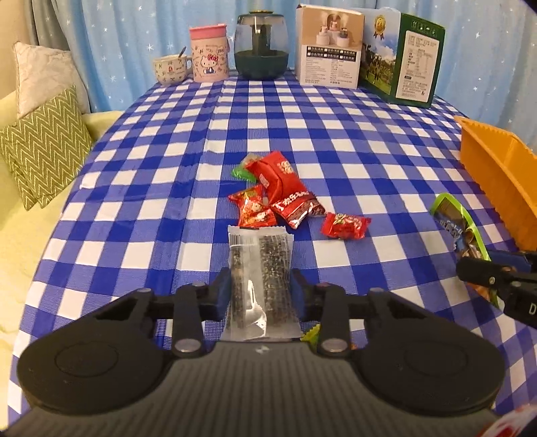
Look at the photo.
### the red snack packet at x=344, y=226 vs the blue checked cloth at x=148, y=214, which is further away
The blue checked cloth

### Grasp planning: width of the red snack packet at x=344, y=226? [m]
0.020 metres

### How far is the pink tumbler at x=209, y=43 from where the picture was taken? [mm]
451 millimetres

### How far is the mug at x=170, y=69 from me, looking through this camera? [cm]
48.6 centimetres

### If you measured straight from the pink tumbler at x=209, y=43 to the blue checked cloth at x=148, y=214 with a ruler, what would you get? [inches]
17.1 inches

